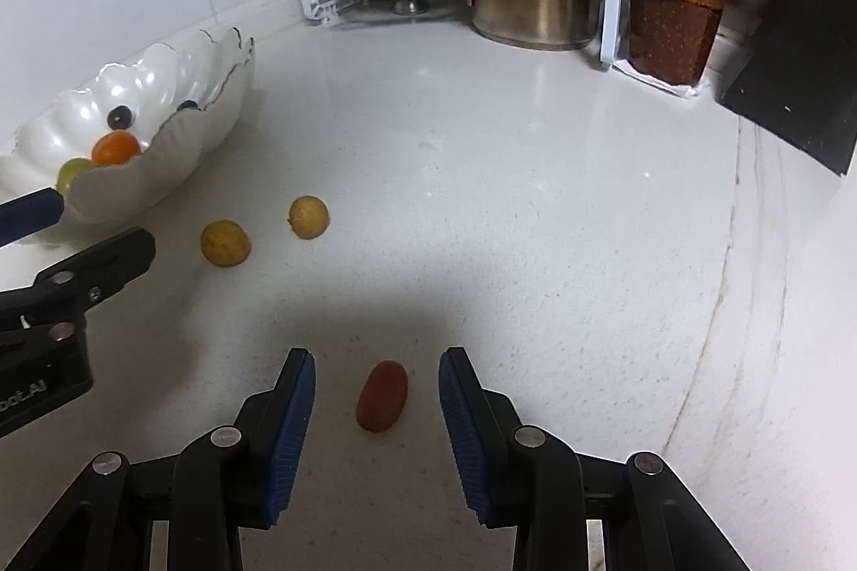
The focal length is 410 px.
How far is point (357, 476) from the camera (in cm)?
13.8
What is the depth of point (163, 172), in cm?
23.5
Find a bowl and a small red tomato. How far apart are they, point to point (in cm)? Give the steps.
Bowl: at (189, 129), depth ≈ 22.8 cm
Small red tomato: at (382, 395), depth ≈ 14.8 cm
Difference in the image plane ≈ 17.4 cm
Depth difference = 22.8 - 14.8 = 8.0 cm
Total distance = √(difference in the image plane² + depth difference²) = √(17.4² + 8.0²) = 19.2 cm
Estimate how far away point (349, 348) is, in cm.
17.7
